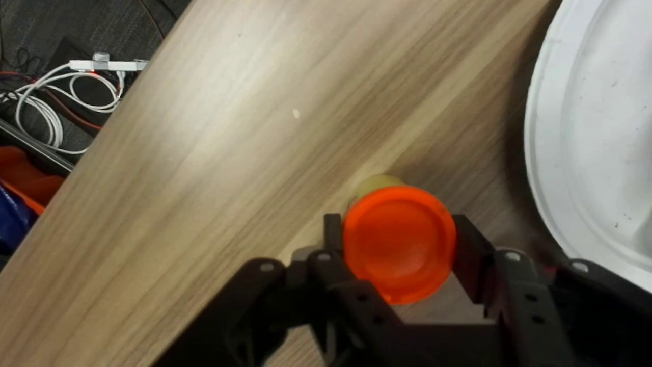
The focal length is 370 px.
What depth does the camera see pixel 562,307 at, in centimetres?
About 11.5 centimetres.
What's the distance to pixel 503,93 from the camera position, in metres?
About 0.190 metres from the camera.
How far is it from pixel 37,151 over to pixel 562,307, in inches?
About 59.1 inches, straight-line.
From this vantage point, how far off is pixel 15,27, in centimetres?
119.6 centimetres.
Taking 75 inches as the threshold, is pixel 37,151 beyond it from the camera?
No
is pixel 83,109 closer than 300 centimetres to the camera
Yes
